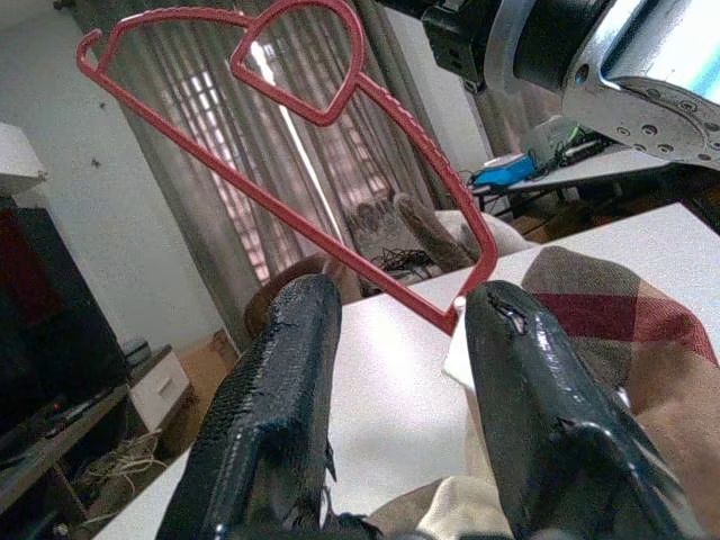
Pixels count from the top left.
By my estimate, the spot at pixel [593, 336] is 18.2 cm from the camera.
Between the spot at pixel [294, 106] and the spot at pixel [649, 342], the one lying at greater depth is the spot at pixel [294, 106].
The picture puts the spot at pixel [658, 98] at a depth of 16.9 cm.
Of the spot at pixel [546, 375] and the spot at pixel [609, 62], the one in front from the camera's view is the spot at pixel [546, 375].
